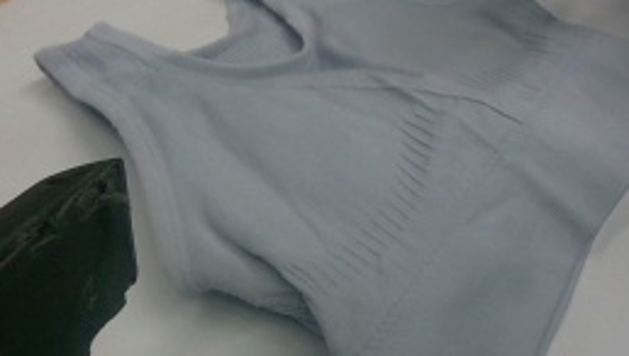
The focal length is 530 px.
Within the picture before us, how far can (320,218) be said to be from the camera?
0.730 ft

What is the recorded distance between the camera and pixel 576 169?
24.5 cm

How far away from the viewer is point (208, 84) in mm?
262

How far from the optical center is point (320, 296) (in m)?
0.195

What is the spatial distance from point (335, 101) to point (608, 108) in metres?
0.168

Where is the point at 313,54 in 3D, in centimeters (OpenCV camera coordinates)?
(0.0, -7.5, 32.3)

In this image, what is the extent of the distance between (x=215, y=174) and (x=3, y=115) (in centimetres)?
17.3

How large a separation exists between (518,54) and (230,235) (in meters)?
0.227

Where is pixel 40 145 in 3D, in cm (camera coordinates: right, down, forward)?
(-15.3, -1.9, 30.4)

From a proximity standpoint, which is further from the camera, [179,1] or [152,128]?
[179,1]

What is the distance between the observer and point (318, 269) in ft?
0.660

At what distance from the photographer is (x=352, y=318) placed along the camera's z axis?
192mm

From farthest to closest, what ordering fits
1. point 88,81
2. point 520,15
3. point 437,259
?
point 520,15, point 88,81, point 437,259

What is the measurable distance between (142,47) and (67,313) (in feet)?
0.852

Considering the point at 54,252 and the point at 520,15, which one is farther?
the point at 520,15

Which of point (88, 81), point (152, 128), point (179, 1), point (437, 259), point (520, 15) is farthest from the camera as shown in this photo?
point (179, 1)

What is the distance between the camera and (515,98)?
27.0 centimetres

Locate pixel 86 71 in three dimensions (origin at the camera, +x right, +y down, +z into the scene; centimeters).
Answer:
(-13.0, -6.1, 30.8)

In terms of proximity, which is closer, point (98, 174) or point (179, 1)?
point (98, 174)

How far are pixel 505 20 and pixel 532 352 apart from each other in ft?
0.768

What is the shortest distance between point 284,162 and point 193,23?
19.8 centimetres

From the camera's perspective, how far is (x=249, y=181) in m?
0.230

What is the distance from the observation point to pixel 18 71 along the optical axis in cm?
35.2
